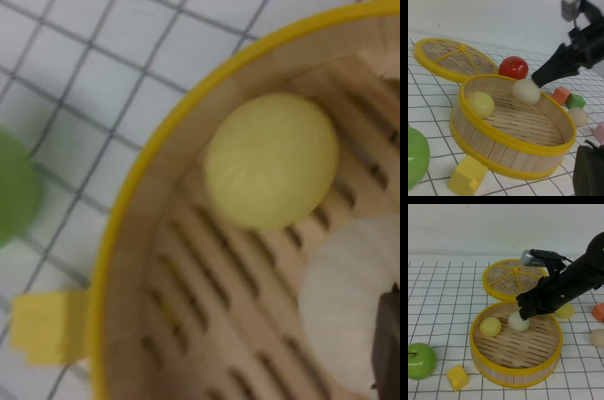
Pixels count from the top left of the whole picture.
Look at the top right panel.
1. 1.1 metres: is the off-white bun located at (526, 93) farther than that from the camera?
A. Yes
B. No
B
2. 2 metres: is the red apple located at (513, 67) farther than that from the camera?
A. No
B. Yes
A
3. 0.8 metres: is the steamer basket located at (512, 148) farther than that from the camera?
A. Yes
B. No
B
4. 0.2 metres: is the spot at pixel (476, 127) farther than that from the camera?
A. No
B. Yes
B
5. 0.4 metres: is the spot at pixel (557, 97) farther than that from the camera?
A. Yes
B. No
A
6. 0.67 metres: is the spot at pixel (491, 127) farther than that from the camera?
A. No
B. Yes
A
